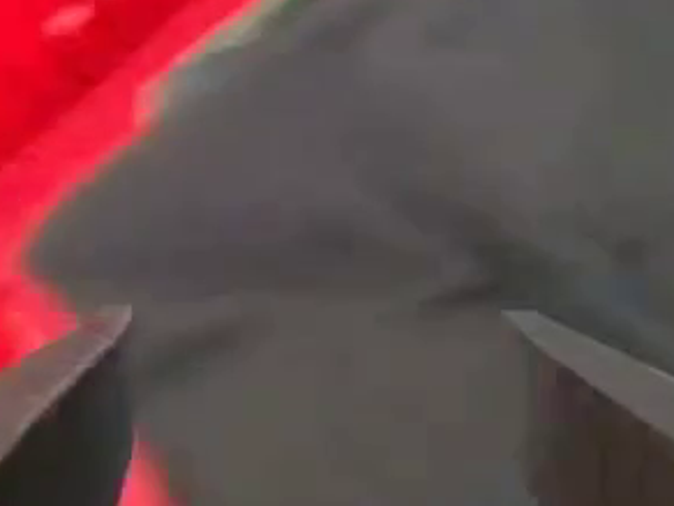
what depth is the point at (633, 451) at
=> 3.1 inches
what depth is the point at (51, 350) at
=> 3.4 inches
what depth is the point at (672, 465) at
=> 2.9 inches
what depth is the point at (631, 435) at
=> 3.1 inches
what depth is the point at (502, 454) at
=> 8.8 inches
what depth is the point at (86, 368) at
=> 3.2 inches
